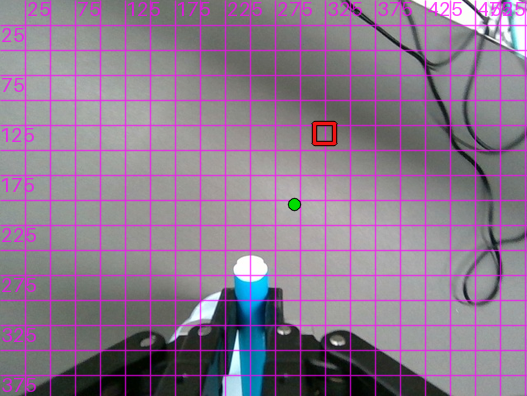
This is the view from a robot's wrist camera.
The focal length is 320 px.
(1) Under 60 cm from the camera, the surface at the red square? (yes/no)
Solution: Yes.
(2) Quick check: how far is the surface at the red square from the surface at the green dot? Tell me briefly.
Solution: Roughly 9.1 cm in a straight line.
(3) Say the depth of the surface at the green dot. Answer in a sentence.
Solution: It's 35.2 cm away.
